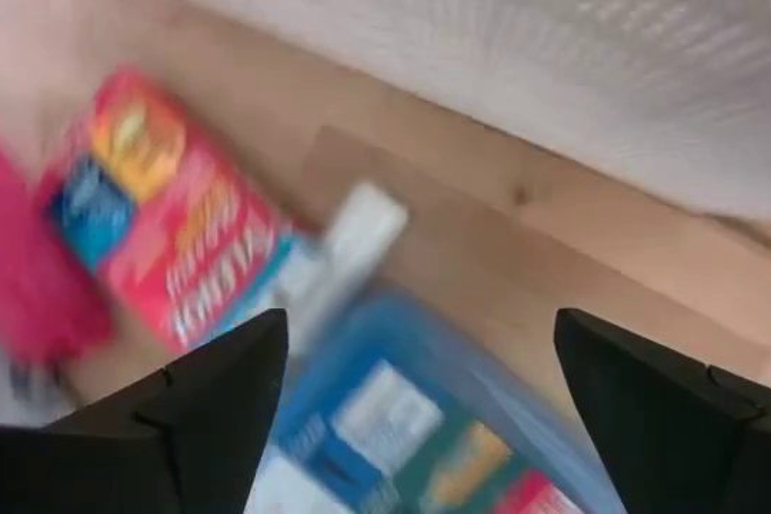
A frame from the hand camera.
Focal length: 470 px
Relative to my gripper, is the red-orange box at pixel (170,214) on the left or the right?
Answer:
left
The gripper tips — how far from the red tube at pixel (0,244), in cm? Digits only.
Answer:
20.2
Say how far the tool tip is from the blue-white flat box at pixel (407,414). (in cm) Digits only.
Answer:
7.6
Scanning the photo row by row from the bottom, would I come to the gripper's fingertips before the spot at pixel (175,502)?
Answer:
no
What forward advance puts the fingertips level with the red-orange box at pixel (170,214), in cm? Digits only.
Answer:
9.3
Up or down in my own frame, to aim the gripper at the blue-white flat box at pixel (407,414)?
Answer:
down
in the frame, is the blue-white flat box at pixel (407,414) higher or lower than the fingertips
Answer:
lower
